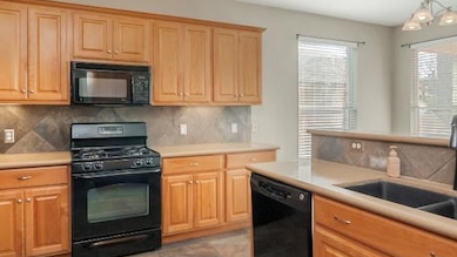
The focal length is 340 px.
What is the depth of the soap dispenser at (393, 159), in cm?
210.2
